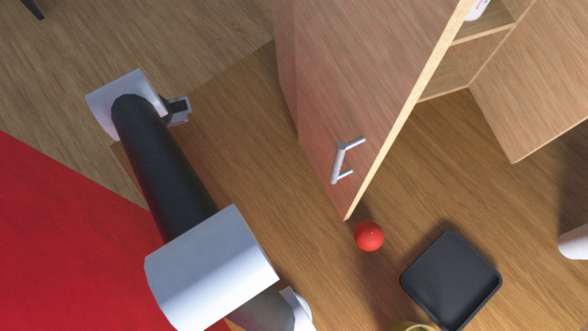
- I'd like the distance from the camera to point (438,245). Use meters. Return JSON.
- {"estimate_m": 0.752}
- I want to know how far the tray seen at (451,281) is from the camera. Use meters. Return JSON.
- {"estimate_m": 0.728}
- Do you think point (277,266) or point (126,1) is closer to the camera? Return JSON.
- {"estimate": "point (277,266)"}
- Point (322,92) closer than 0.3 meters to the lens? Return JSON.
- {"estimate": false}
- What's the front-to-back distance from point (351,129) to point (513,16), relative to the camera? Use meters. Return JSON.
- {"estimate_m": 0.216}
